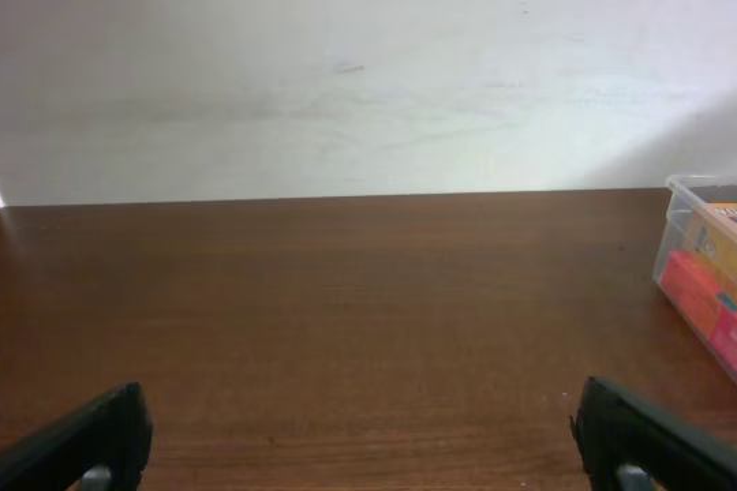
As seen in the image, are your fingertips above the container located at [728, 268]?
no
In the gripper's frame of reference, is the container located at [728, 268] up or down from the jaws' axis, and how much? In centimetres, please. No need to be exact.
down by 8
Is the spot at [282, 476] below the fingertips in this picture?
yes
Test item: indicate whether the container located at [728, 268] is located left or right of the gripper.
right
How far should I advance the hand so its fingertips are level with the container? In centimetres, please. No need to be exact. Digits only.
21
